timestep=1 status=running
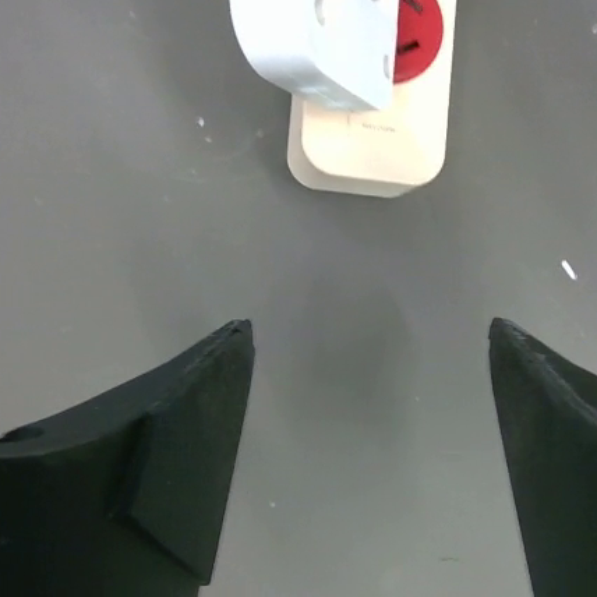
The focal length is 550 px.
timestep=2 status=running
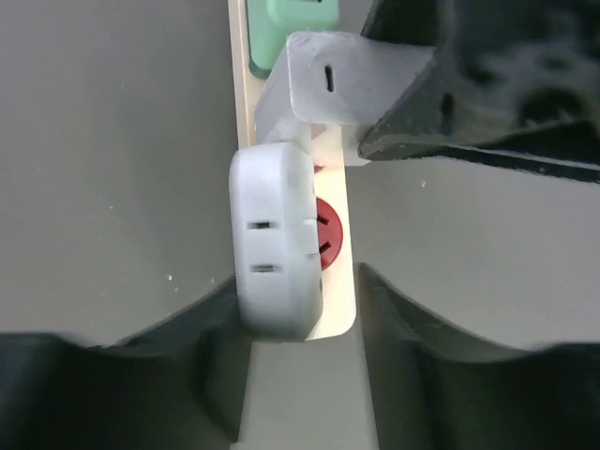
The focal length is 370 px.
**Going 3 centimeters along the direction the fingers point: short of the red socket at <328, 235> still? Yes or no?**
no

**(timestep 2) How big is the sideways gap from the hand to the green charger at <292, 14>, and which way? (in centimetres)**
left: 0.6

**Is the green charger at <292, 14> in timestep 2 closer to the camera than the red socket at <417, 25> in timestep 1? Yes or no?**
yes

